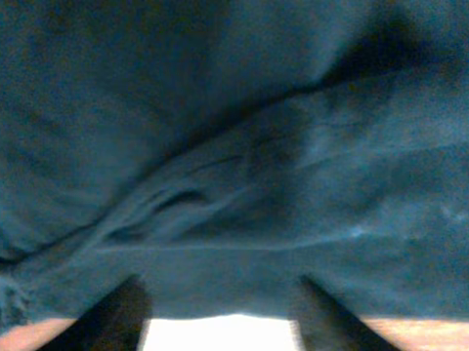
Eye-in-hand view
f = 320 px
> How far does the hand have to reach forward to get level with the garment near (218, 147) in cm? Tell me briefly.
About 7.7 cm.
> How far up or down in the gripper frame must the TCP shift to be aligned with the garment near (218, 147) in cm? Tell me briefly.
Approximately 1.8 cm up.
